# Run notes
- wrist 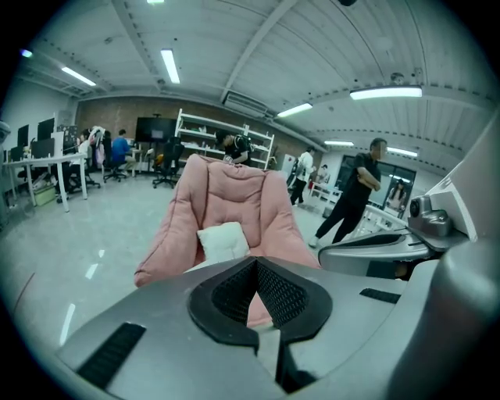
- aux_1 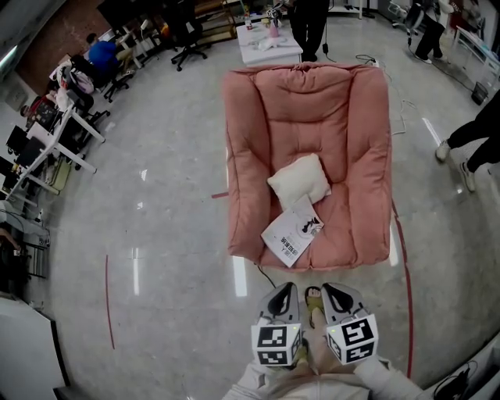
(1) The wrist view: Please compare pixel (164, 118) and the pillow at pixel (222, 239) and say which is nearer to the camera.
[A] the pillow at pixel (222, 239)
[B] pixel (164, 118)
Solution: [A]
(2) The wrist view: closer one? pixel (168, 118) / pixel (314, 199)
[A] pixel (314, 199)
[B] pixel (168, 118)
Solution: [B]
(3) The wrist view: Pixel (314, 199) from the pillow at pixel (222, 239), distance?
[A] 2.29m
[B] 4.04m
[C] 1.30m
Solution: [B]
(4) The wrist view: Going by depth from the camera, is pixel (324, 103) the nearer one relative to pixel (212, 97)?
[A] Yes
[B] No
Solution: [A]
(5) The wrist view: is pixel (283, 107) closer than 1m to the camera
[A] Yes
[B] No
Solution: [B]
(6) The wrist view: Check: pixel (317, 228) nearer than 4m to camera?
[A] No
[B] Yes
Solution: [B]
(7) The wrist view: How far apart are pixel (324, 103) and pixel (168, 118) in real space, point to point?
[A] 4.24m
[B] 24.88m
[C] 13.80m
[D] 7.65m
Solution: [A]
